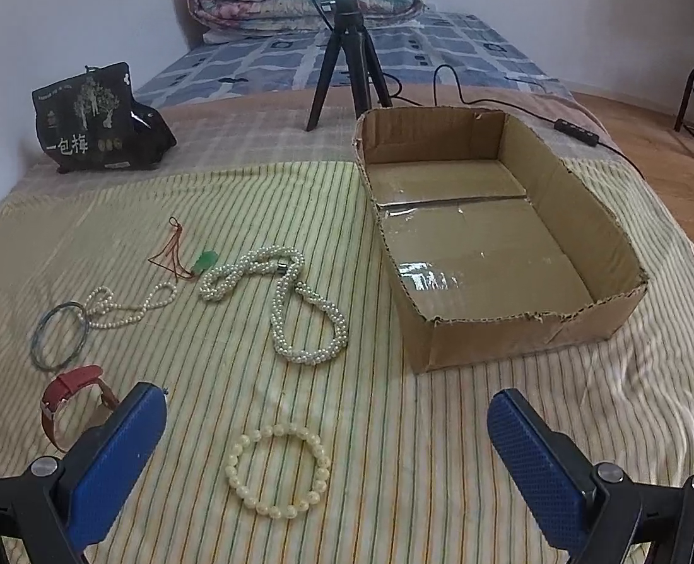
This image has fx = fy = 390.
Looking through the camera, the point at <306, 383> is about 24 cm away.
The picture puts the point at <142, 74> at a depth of 82 cm.
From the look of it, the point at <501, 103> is 53 cm from the camera.
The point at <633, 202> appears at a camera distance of 34 cm.
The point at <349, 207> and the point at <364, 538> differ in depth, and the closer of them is the point at <364, 538>.
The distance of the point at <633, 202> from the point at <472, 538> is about 38 cm.
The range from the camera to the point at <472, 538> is 17 cm.
